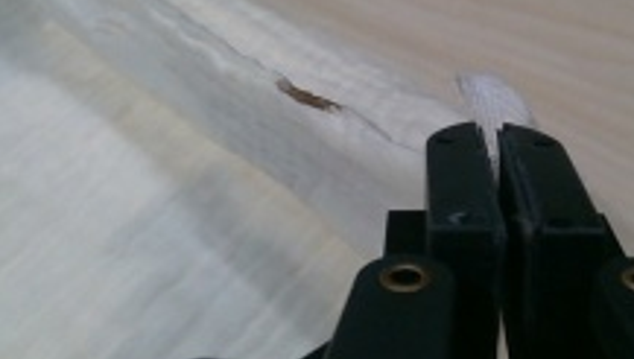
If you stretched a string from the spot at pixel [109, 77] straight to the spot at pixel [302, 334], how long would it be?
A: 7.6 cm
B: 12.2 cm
B
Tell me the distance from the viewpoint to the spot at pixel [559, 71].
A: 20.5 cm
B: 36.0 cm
A
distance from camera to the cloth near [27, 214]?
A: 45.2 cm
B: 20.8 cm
B
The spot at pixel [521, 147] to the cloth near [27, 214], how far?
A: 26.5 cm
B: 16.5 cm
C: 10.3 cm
B
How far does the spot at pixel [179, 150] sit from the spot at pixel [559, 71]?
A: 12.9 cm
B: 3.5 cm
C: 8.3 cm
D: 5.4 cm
A
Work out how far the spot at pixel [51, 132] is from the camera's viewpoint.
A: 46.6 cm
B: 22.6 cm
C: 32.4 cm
B
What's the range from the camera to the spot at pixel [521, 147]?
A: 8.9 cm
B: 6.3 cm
A
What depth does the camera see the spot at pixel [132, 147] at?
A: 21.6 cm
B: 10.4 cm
A
